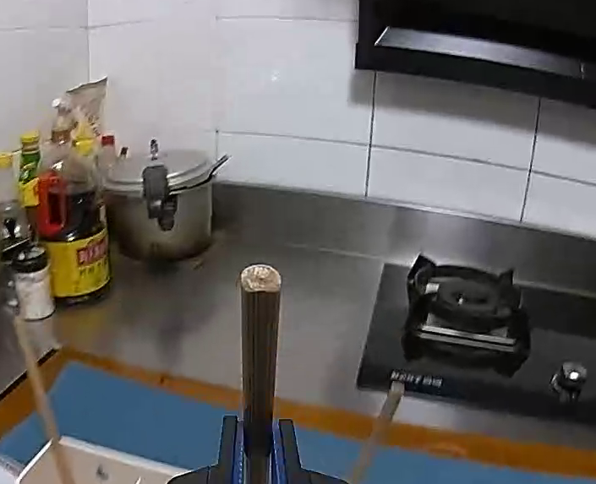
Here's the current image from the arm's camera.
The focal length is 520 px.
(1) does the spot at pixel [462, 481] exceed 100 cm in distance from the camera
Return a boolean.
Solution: False
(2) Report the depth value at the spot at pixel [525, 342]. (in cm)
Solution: 75.2 cm.
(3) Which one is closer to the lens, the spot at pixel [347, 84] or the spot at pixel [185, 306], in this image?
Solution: The spot at pixel [185, 306].
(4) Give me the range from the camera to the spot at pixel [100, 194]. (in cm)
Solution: 84.0 cm.
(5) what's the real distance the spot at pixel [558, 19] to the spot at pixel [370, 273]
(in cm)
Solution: 61.2 cm.
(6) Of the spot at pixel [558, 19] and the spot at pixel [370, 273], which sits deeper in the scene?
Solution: The spot at pixel [370, 273].
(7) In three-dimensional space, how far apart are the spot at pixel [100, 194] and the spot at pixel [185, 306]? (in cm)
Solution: 24.2 cm.
